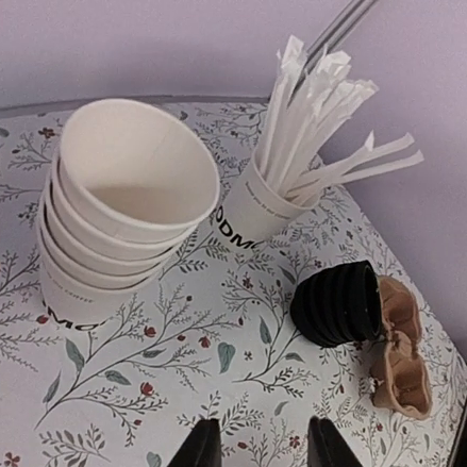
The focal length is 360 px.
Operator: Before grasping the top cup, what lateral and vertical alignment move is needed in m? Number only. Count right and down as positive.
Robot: -0.078, -0.033
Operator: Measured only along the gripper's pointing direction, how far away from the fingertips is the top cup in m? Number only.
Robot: 0.156
